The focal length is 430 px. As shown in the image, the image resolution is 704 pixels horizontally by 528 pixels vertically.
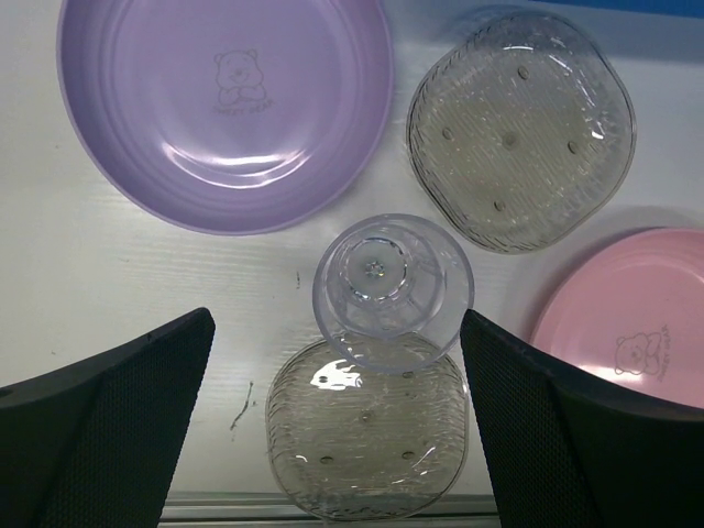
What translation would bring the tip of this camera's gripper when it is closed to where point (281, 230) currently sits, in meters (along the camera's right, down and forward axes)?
(-0.043, -0.042, 0.147)

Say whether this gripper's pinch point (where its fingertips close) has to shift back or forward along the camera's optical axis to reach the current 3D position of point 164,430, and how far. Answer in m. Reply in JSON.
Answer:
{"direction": "back", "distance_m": 0.039}

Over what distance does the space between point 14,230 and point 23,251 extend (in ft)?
0.048

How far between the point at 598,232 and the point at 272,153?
239 millimetres

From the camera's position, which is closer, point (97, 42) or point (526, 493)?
point (526, 493)

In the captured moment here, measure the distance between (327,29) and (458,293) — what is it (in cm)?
19.9

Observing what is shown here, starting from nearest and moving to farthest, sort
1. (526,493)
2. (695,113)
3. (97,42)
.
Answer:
(526,493)
(97,42)
(695,113)

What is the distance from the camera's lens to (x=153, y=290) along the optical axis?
0.976ft

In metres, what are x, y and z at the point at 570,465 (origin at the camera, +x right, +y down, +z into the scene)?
(0.037, 0.034, 0.073)

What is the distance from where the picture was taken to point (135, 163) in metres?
0.274

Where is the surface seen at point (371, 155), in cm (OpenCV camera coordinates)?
(1.3, -7.5, 28.8)

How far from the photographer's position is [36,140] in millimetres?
278

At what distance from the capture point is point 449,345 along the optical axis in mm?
312

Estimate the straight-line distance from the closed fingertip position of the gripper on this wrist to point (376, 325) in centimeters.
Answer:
16.4

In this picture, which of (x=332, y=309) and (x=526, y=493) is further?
(x=332, y=309)

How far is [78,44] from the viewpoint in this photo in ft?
0.848

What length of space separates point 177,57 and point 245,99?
4.9 cm

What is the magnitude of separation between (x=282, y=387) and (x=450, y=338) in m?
0.126

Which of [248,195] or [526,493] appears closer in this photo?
[526,493]

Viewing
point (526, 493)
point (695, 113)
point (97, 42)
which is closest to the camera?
point (526, 493)

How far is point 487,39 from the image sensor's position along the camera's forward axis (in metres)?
0.276

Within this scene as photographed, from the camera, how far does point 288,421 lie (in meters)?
0.313

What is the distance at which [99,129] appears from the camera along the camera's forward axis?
26.5 cm

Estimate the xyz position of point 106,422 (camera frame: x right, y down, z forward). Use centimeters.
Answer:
(-4.9, 3.1, 8.4)

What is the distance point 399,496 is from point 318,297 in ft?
0.545

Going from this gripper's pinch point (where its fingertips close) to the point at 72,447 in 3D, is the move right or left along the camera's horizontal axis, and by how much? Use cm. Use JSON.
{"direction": "left", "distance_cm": 4.3}

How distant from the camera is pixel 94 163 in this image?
10.21 inches
